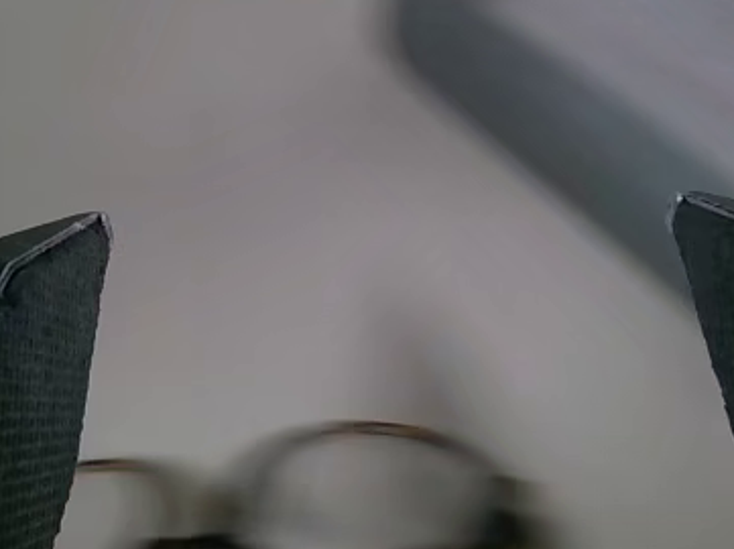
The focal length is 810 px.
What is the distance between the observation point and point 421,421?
0.183 meters

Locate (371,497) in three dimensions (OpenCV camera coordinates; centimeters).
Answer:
(0.1, 4.6, 17.5)

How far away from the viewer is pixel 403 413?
0.185 m

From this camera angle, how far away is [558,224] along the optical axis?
218mm

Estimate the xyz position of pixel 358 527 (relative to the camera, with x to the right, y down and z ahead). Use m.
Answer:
(-0.002, 0.052, 0.171)

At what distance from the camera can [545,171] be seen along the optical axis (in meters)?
0.225

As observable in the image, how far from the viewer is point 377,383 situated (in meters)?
0.190

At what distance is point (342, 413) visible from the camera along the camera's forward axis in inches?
7.32

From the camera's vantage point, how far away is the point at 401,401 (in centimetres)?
18.7

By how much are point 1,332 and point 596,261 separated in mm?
169

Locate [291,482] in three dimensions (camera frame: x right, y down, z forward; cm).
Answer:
(-1.6, 4.5, 17.8)

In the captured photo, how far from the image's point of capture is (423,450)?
180mm

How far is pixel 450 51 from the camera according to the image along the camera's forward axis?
23.8cm
